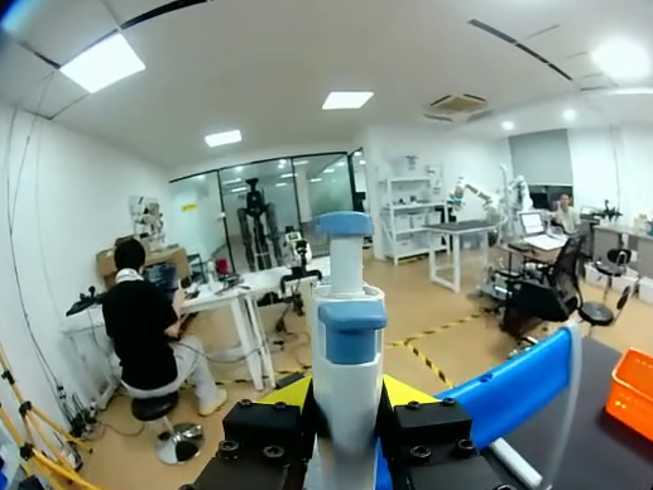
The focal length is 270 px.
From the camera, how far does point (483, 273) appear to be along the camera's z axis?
2968 mm

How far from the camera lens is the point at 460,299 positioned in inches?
103.16

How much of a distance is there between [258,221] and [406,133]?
320.6cm

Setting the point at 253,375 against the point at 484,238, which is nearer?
the point at 253,375

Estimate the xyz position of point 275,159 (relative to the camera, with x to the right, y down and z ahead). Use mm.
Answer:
(-1082, -1831, 5467)

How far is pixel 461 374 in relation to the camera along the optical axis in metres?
1.466

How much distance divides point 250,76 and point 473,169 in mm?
4490

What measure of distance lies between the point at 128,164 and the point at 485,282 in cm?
512.5

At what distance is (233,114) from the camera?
3.215 metres

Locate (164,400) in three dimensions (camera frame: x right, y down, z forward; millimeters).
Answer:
(-876, 777, 1044)

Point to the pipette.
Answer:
(347, 334)

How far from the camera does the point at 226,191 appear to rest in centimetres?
534.2

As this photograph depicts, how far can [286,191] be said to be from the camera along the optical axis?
559.7 cm

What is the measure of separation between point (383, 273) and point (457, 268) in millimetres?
1389

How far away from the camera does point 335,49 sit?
2.034m

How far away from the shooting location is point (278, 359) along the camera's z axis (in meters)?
2.063

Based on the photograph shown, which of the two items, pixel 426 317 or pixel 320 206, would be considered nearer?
pixel 426 317

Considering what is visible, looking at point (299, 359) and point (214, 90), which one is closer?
point (299, 359)
